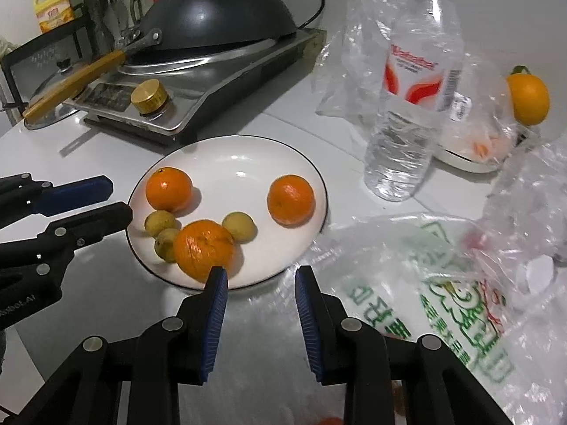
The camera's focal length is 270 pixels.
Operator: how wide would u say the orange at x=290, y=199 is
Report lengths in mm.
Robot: 38 mm
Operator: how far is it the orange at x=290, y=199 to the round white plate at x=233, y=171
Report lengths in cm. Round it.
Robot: 9 cm
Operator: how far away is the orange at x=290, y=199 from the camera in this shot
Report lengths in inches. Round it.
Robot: 8 in
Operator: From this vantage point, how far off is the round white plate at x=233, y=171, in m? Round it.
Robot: 0.28 m
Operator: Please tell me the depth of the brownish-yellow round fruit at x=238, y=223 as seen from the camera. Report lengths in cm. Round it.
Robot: 21 cm
